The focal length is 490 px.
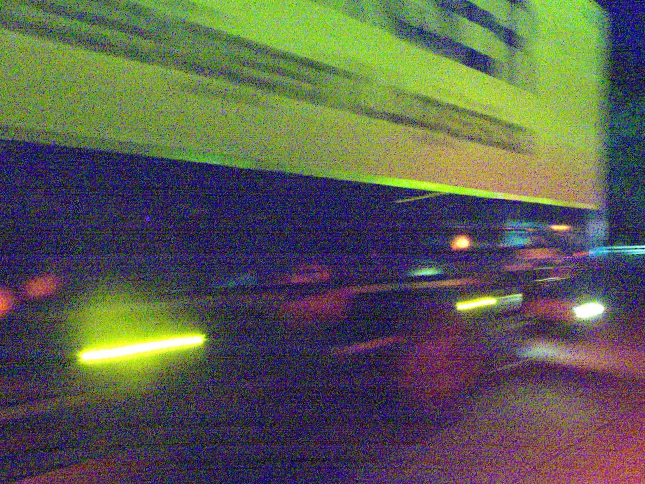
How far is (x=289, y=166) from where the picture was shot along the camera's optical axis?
252cm

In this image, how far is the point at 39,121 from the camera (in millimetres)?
1785

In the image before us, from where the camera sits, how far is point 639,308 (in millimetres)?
10096

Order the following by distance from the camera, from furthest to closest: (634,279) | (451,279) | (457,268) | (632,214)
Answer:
(632,214)
(634,279)
(451,279)
(457,268)

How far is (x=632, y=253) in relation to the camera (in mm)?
32752

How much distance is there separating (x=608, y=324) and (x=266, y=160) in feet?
26.1

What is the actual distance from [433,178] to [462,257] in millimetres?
897

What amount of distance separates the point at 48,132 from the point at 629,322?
9347 mm

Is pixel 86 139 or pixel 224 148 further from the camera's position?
pixel 224 148

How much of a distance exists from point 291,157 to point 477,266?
244 centimetres

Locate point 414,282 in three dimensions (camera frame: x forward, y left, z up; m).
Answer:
(4.32, -0.81, -0.34)

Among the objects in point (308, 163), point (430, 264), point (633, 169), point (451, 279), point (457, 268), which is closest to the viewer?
point (308, 163)

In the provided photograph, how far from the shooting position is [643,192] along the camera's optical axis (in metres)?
45.2

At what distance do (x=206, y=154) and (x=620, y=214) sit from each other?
153 ft

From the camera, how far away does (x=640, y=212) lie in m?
42.6

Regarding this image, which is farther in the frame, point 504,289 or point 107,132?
point 504,289

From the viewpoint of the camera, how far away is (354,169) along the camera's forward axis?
281 centimetres

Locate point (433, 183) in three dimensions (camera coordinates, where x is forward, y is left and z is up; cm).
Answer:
(334, -75, 39)

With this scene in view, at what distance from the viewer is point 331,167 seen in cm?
269

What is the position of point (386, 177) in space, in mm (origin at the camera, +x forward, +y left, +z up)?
(2988, -394, 380)

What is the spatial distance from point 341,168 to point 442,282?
2245 mm

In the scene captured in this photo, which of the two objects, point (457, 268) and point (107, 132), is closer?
point (107, 132)

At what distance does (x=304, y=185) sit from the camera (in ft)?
8.87
